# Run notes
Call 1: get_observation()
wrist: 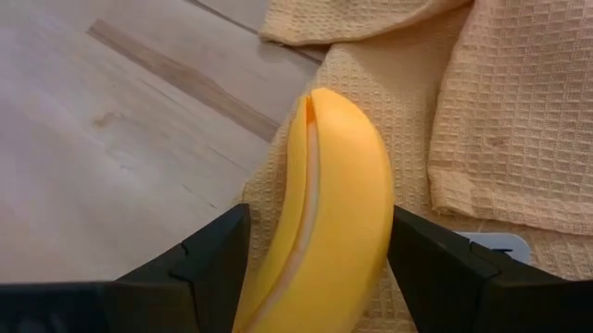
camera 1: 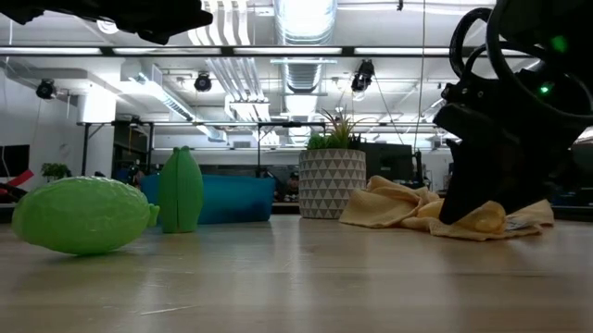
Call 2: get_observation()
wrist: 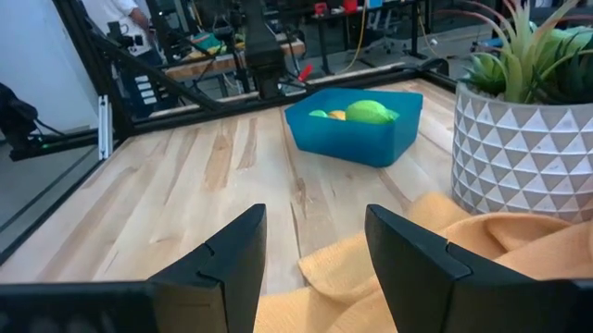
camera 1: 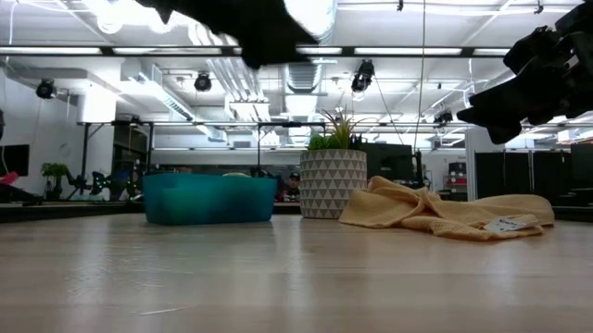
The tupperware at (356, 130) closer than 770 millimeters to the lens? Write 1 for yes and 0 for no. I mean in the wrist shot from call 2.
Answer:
1
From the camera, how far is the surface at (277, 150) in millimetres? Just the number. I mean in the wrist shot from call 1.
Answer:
113
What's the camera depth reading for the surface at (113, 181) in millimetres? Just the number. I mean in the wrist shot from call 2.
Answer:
529
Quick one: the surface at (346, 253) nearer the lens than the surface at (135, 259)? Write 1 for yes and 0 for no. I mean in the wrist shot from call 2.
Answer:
1
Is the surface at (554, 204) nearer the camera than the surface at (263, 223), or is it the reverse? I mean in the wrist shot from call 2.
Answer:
surface at (263, 223)
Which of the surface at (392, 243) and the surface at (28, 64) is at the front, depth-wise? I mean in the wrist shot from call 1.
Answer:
surface at (392, 243)
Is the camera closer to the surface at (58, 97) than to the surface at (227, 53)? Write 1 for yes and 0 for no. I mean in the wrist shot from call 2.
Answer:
0
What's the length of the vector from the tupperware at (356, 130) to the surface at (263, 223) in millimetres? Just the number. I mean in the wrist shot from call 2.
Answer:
330
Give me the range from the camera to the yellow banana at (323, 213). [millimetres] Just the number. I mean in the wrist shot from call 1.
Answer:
86
